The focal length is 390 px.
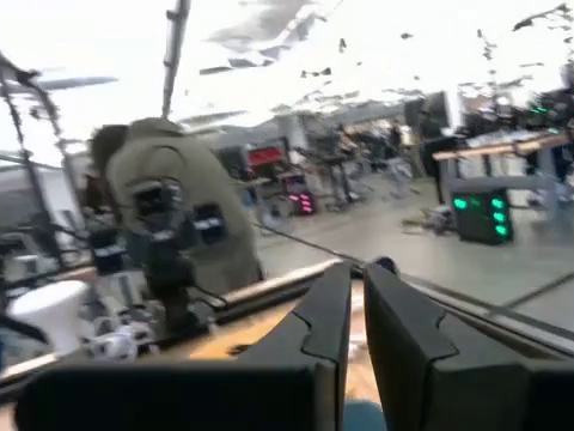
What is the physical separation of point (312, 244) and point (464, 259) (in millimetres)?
1773

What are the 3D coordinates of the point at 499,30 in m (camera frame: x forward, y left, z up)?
(4.180, -2.412, 2.104)

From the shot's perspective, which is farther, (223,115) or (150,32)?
(223,115)

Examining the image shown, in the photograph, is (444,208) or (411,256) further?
(444,208)

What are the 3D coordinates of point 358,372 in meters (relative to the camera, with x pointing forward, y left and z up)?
(0.479, -0.089, -0.197)

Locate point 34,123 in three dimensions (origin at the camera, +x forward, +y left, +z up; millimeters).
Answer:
(3816, 2347, 853)

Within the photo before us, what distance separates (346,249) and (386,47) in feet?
8.767

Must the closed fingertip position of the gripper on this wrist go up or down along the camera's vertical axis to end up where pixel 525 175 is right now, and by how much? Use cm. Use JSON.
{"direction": "up", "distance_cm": 35.9}

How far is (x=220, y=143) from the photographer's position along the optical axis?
206.24 inches

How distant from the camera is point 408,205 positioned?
16.882 ft

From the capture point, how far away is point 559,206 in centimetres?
298.0

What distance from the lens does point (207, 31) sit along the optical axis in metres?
4.488

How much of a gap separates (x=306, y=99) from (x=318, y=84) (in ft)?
0.843

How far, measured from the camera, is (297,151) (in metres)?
5.351

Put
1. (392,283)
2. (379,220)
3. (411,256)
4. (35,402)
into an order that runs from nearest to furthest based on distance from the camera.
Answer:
(35,402), (392,283), (411,256), (379,220)

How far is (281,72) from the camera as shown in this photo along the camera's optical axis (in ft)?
16.781

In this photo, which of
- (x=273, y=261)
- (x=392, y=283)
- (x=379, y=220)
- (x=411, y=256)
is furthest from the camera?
(x=379, y=220)

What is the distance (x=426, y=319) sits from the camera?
7.0 centimetres

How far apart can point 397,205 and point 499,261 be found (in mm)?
2433

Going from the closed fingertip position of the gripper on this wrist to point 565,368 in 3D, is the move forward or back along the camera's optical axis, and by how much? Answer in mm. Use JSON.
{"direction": "back", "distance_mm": 74}

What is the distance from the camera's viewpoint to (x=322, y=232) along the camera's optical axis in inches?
194.11

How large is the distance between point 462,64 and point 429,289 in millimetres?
3167

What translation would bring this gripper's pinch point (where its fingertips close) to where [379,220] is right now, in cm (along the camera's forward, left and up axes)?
(476.7, -116.5, -5.0)

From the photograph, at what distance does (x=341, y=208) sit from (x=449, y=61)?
7.771 ft

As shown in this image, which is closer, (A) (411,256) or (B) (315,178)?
(A) (411,256)

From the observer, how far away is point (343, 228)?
484.1 cm

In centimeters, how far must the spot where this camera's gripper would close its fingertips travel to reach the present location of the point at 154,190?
56.8
